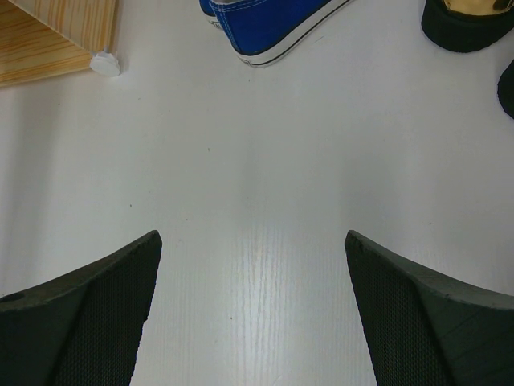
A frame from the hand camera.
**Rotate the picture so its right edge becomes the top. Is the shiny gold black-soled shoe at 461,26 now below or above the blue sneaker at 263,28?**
Above.

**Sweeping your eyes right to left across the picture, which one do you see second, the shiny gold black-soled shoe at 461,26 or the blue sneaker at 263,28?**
The blue sneaker.

